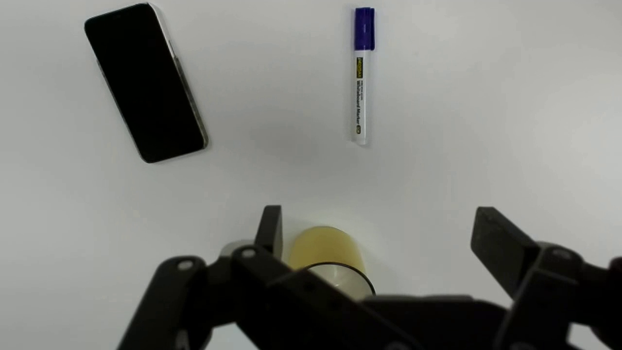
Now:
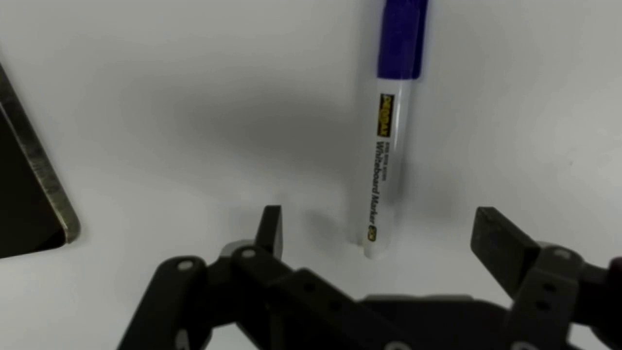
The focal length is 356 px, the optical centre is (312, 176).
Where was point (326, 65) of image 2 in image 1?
[330, 47]
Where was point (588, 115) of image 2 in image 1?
[458, 62]
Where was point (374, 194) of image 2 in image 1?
[357, 108]
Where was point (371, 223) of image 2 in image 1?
[357, 124]
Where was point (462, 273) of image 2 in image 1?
[409, 154]
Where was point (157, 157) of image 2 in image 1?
[249, 99]
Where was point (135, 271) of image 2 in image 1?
[235, 164]
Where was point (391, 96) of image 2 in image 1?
[361, 58]
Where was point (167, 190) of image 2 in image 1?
[253, 116]
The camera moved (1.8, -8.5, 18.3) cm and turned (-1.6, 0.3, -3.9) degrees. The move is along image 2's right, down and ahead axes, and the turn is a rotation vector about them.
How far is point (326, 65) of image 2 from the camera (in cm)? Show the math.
Same point in image 1: (330, 47)
Lens distortion: small
With the camera's turn undone = (330, 47) rotated by (1.6, -0.3, 3.9) degrees = (337, 37)
Parallax in y = 37 − 65 = -28 px
Pixels from centre = 37 − 176 = -139 px
Depth = (focal length × move down − pixels from centre × move ahead) ÷ parallax = (356 × (-8.5) − (-139) × 18.3) ÷ (-28) = (-3026 − (-2543.7)) ÷ (-28) = -482.3 ÷ (-28) = 17.2 cm
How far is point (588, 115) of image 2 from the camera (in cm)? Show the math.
Same point in image 1: (458, 62)
Lens distortion: small
With the camera's turn undone = (458, 62) rotated by (1.6, -0.3, 3.9) degrees = (465, 61)
Parallax in x = 465 − 588 = -123 px
Pixels from centre = 465 − 312 = 153 px
Depth = (focal length × move right − pixels from centre × move ahead) ÷ parallax = (356 × 1.8 − 153 × 18.3) ÷ (-123) = (640.8 − 2799.9) ÷ (-123) = -2159.1 ÷ (-123) = 17.6 cm
